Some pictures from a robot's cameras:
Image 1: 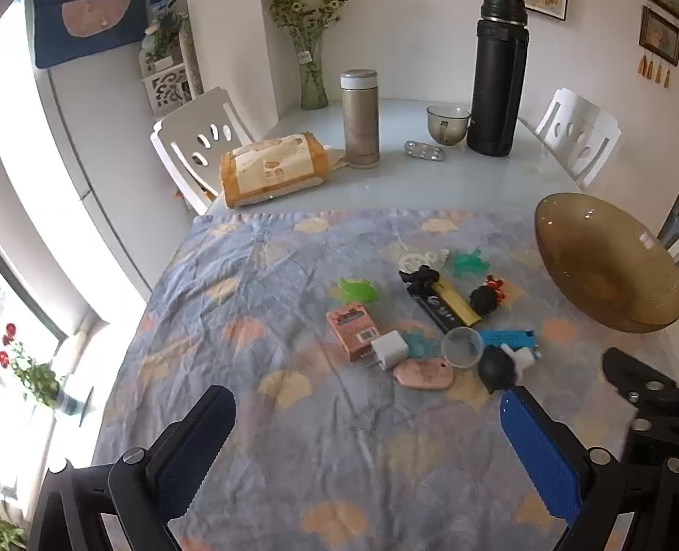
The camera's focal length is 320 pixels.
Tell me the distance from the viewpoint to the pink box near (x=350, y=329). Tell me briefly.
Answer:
Maybe 327 mm.
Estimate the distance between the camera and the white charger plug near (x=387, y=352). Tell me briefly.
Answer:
Roughly 297 mm from the viewpoint.
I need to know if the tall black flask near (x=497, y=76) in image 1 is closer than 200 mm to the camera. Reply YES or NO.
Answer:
NO
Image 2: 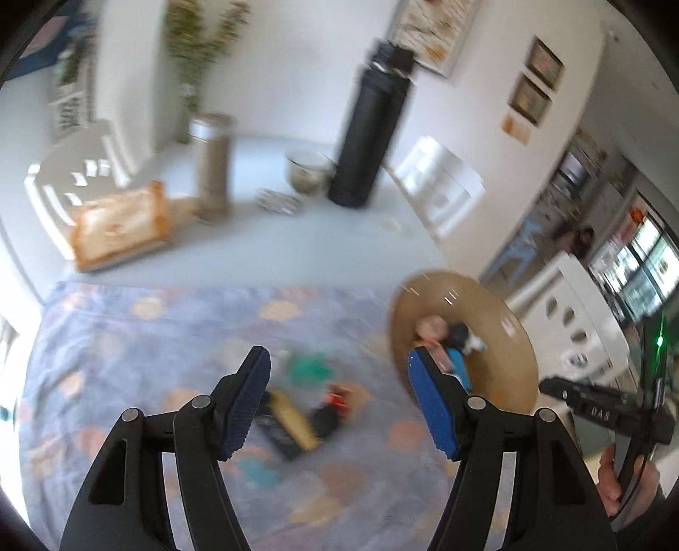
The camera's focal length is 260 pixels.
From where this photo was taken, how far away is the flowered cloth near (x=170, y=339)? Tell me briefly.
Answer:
The camera is 275 mm from the flowered cloth near (x=170, y=339).
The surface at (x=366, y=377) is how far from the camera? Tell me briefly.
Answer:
Somewhere near 316 mm.
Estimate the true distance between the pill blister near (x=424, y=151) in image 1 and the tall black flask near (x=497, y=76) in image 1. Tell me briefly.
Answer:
About 240 mm apart.
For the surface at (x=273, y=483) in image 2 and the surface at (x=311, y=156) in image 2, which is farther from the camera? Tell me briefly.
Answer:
The surface at (x=311, y=156) in image 2 lies farther out.
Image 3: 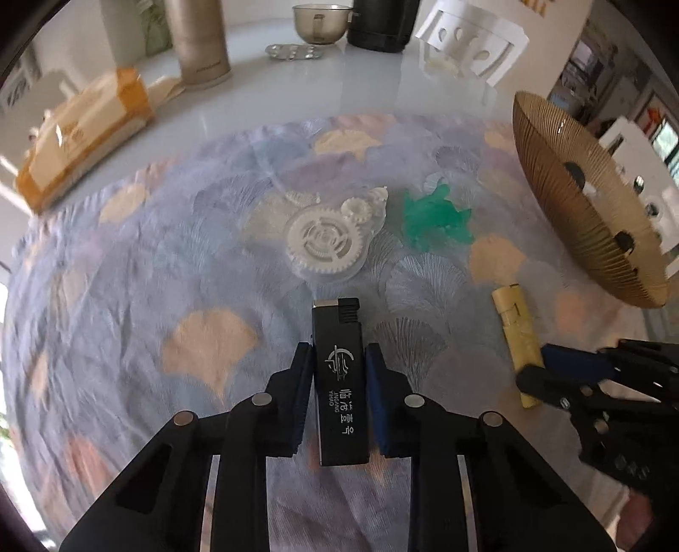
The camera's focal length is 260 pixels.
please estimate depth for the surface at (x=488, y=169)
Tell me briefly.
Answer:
196 mm from the camera.
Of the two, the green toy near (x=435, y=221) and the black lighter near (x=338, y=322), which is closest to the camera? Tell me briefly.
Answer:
the black lighter
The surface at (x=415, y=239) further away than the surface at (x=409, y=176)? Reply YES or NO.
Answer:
NO
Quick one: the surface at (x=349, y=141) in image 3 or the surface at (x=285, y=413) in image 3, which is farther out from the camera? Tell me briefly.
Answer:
That would be the surface at (x=349, y=141) in image 3.
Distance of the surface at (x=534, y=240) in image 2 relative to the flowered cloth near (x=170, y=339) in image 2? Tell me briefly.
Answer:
~2363 mm
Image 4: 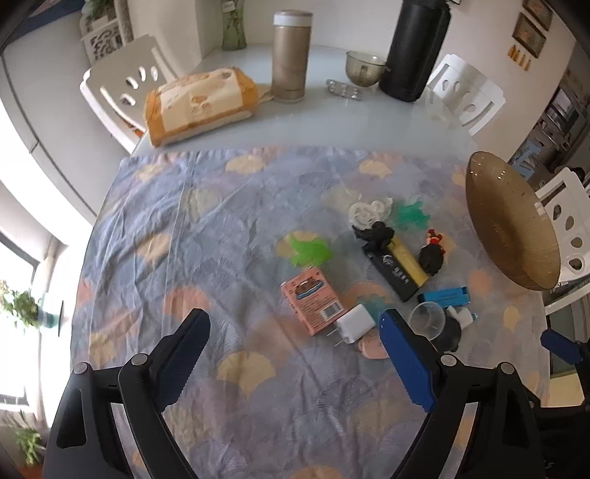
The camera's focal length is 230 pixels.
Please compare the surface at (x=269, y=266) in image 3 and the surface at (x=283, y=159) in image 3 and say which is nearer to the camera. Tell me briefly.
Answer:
The surface at (x=269, y=266) in image 3 is the nearer one.
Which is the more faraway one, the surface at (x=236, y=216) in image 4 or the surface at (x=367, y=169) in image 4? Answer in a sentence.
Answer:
The surface at (x=367, y=169) in image 4 is the more distant one.
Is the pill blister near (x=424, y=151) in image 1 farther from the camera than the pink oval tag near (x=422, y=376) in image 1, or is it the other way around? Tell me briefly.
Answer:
the pill blister
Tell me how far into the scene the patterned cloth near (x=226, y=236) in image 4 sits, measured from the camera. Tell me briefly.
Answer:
It's roughly 258 mm from the lens.
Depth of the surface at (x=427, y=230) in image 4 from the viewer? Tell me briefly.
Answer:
The surface at (x=427, y=230) in image 4 sits about 286 mm away.
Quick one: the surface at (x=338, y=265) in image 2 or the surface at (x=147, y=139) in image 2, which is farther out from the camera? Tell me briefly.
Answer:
That would be the surface at (x=147, y=139) in image 2.
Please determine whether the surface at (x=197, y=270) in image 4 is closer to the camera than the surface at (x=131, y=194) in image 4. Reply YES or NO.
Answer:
YES
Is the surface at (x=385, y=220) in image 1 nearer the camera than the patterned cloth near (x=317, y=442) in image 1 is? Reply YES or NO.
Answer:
NO
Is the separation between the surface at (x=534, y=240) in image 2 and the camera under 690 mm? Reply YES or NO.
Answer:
NO
